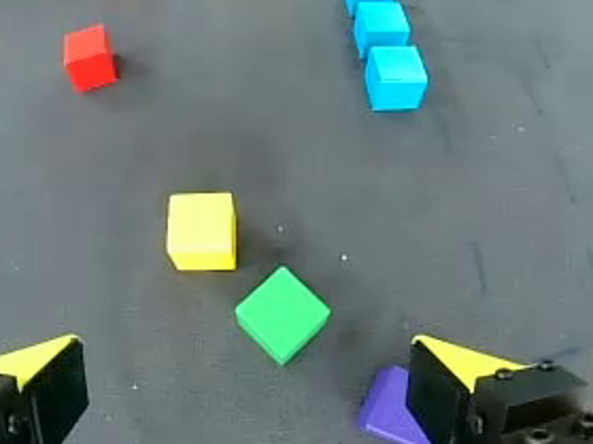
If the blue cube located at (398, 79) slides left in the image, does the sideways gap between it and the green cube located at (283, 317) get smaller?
yes
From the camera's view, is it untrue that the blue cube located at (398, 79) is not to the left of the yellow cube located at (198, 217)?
no
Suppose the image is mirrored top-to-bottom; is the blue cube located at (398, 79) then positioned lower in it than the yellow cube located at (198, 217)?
yes
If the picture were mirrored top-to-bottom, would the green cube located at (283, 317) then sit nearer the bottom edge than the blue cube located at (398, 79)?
no
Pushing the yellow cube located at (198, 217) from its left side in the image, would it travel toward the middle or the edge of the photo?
the middle
